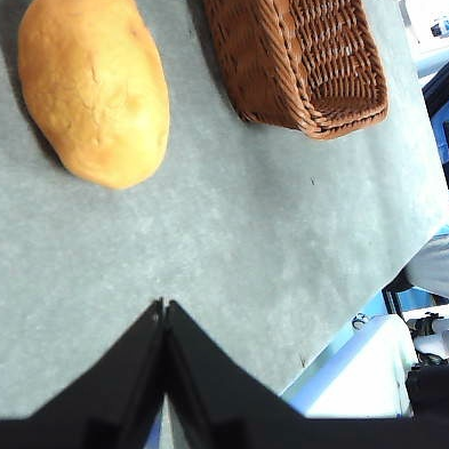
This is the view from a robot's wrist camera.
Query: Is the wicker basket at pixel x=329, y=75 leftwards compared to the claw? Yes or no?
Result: No
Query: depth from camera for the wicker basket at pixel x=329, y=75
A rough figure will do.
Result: About 47 cm
